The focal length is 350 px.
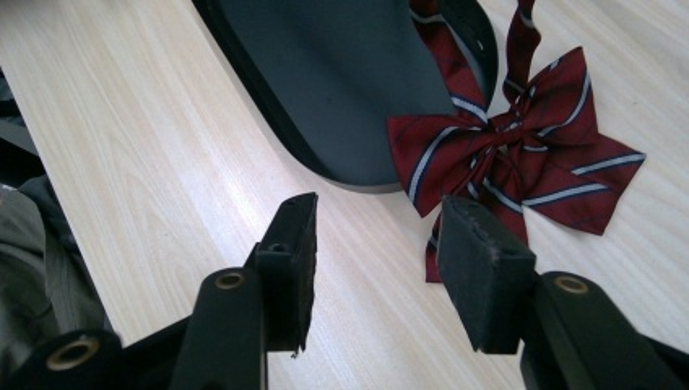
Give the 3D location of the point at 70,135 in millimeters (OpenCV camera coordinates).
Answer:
(-244, -54, 313)

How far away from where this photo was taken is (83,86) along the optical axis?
1.048 feet

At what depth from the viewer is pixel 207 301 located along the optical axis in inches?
2.51

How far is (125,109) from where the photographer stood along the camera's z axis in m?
0.305

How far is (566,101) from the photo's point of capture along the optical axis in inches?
7.87

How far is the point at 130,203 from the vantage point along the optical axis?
0.943ft

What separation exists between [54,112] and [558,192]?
0.418 m

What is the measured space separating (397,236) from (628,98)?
0.170 m

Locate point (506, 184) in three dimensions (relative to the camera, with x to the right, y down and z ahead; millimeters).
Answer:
(101, -7, 217)

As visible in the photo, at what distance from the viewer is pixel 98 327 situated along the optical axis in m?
0.365

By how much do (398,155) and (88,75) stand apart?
306mm

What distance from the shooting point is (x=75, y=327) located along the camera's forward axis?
1.164 ft

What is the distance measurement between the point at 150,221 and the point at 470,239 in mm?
271

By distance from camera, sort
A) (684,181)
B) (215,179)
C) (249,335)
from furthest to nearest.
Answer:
(215,179) → (684,181) → (249,335)

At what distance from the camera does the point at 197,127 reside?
0.286 m

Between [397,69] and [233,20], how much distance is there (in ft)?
0.484

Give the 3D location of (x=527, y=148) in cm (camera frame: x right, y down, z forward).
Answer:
(10.9, -2.8, 20.8)

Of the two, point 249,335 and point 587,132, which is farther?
point 587,132

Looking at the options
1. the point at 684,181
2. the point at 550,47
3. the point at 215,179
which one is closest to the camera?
the point at 684,181

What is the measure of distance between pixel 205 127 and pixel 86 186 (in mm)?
119

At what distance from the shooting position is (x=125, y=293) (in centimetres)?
27.4

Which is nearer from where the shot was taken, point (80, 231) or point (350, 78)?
point (350, 78)
